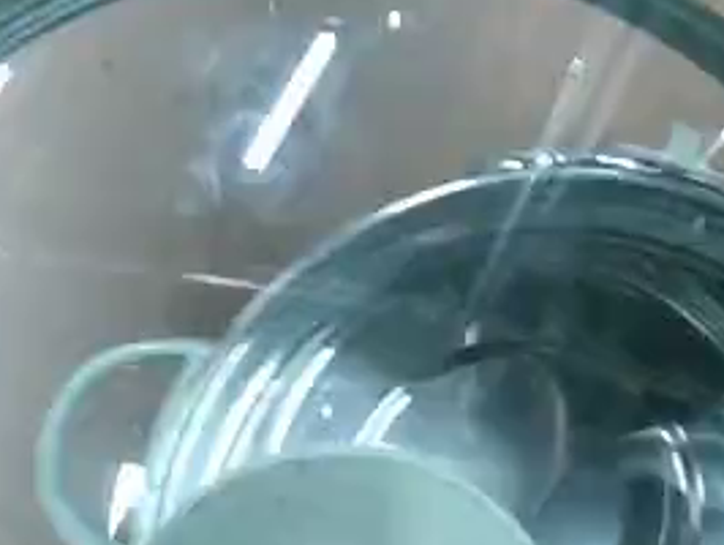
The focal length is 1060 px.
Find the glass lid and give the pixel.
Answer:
[74, 257]

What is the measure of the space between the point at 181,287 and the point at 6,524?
111 mm

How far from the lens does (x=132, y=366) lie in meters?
0.41

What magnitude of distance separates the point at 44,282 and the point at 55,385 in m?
0.05

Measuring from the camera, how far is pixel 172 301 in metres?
0.41

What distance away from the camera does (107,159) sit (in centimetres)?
37.3

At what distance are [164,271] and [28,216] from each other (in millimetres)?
52

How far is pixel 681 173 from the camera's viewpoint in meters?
0.21

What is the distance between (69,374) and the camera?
40.7cm

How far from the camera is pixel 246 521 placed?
153mm

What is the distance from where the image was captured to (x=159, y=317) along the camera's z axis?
0.42 m

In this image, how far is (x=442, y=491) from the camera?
155 mm

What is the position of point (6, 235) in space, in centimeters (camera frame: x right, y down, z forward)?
(-12.4, -1.2, 37.6)

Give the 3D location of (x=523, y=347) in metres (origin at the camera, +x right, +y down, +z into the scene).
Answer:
(0.036, 0.017, 0.230)

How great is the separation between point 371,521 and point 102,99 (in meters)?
0.25

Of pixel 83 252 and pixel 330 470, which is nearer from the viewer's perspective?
pixel 330 470
